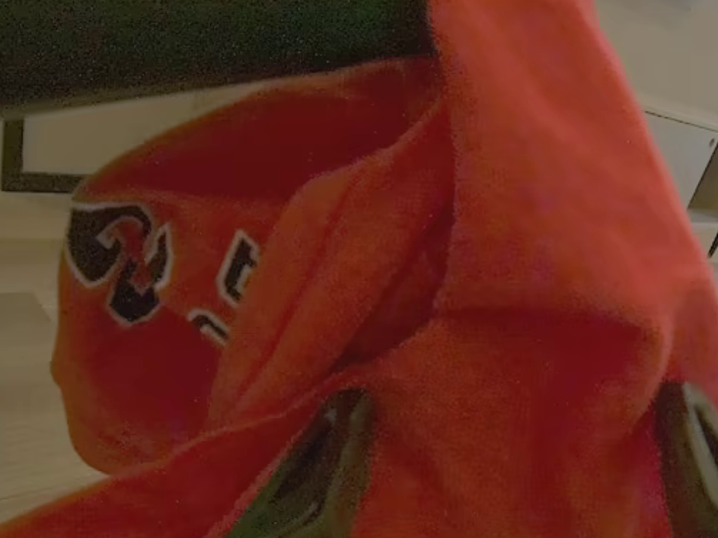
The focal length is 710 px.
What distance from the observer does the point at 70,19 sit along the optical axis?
0.111 meters

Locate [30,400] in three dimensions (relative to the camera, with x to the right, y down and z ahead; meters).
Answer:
(-0.401, 0.166, 0.971)

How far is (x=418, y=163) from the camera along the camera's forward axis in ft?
0.388

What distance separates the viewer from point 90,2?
110 mm

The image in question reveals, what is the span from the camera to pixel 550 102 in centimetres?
11.2

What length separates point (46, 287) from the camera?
1.214m

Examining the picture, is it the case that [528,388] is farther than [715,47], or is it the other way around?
[715,47]

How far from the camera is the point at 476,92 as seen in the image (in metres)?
0.109

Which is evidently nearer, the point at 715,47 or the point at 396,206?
the point at 396,206

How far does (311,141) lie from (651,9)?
2.422 metres

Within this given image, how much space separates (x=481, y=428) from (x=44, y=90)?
8.4cm

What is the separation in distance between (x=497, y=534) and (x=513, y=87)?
0.232 ft

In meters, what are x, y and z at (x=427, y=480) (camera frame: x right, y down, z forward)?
(0.011, 0.034, 0.113)

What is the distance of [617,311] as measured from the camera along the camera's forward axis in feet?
0.341

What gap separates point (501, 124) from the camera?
0.108m

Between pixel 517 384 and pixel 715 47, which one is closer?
pixel 517 384

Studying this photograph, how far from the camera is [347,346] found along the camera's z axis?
4.94 inches

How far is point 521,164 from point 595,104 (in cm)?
1.9

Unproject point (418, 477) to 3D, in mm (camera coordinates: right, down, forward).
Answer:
(10, 34, 114)

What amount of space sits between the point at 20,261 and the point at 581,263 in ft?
4.213

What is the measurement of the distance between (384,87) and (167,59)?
0.123 ft
